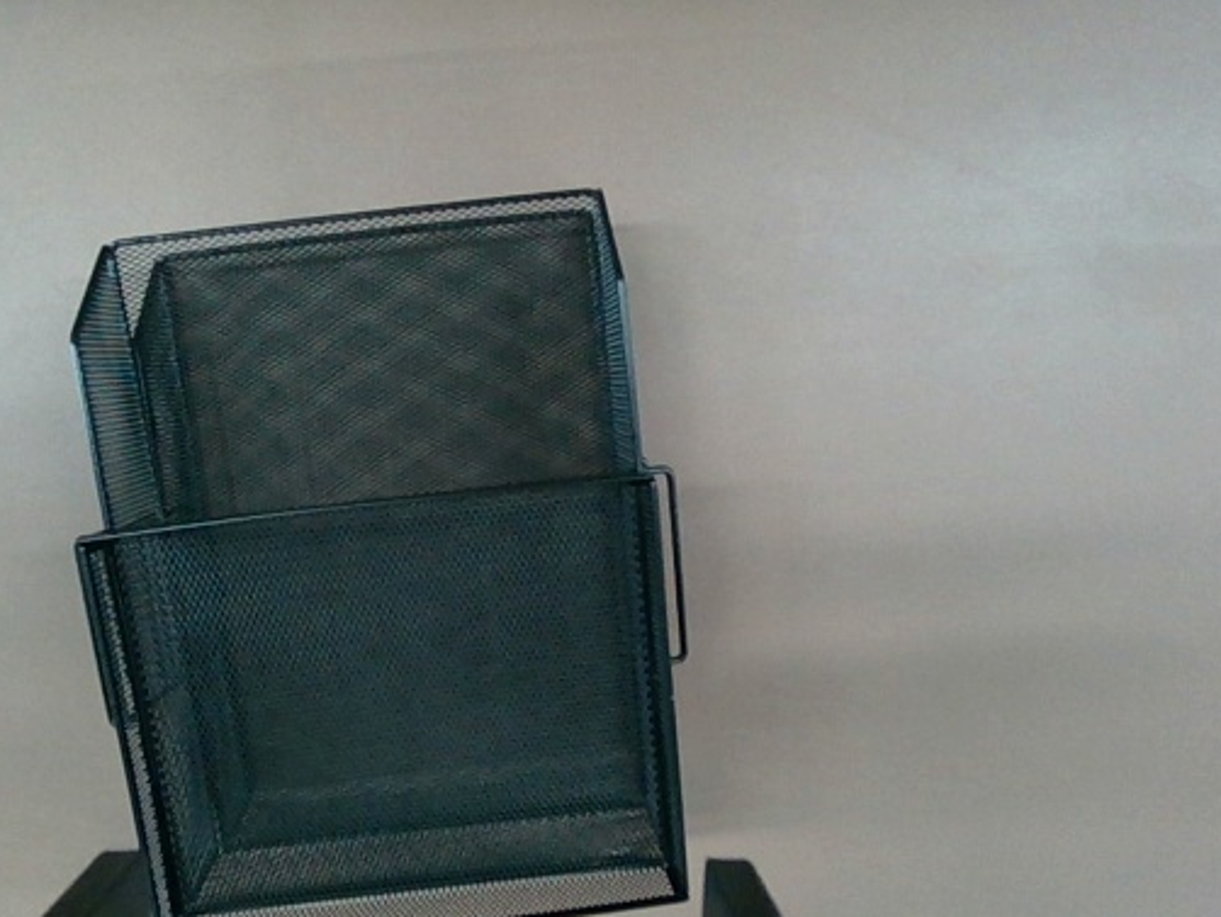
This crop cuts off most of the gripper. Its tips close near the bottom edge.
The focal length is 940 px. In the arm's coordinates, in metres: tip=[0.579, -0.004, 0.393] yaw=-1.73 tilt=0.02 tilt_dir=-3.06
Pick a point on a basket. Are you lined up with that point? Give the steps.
Basket: pixel (375, 577)
Spot straight below the gripper: (468, 549)
Gap right in the picture ~ -0.055 m
Gap up in the picture ~ -0.016 m
Picture right, in the arm's axes = (cos(yaw), sin(yaw)) = (cos(-1.73), sin(-1.73)) = (-0.159, -0.987)
Picture up, in the arm's axes = (-sin(yaw), cos(yaw)) = (0.987, -0.159)
Move = gap right * picture right + gap up * picture up = -0.055 * (-0.159, -0.987) + (-0.016) * (0.987, -0.159) = (-0.007, 0.057) m
New position = tip + move = (0.579, -0.004) + (-0.007, 0.057) = (0.572, 0.053) m
Distance to move = sqrt((-0.007)**2 + 0.057**2) = 0.057 m
Lined up (within 0.02 m)? 0.057 >= 0.02, so no
